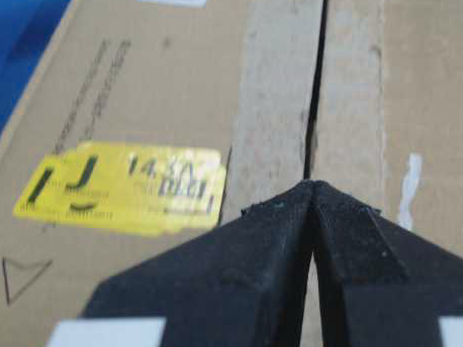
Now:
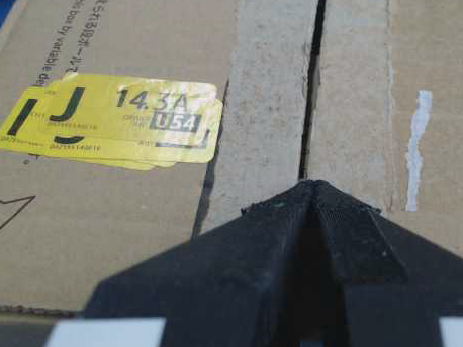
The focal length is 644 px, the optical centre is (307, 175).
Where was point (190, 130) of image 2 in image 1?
[196, 196]
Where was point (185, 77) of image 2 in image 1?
[191, 145]
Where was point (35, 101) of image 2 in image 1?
[52, 170]
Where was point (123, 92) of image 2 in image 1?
[134, 160]
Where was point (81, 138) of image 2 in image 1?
[95, 205]
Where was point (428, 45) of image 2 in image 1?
[417, 114]
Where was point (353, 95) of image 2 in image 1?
[347, 163]
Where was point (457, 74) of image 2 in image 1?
[444, 141]
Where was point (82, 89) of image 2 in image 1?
[95, 157]
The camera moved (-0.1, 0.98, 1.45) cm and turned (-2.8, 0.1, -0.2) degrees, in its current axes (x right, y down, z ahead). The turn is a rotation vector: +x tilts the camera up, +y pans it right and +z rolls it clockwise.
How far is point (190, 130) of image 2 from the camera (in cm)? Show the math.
In image 1: (196, 196)
Lens distortion: small
Corrected for the turn = (196, 196) rotated by (2.8, -0.1, 0.2) degrees = (195, 164)
Shift in y = 164 - 130 = 34 px
Pixels from centre = 164 - 175 = -11 px
Depth = (focal length · move down - pixels from centre · move ahead) / shift = (644 · 0.98 - (-11) · 1.45) / 34 = (631.12 - (-15.95)) / 34 = 647.07 / 34 = 19.0 cm
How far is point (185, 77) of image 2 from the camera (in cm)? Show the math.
In image 1: (191, 145)
Lens distortion: small
Corrected for the turn = (191, 145) rotated by (2.8, -0.1, 0.2) degrees = (190, 113)
Shift in y = 113 - 77 = 36 px
Pixels from centre = 113 - 175 = -62 px
Depth = (focal length · move down - pixels from centre · move ahead) / shift = (644 · 0.98 - (-62) · 1.45) / 36 = (631.12 - (-89.9)) / 36 = 721.02 / 36 = 20.0 cm
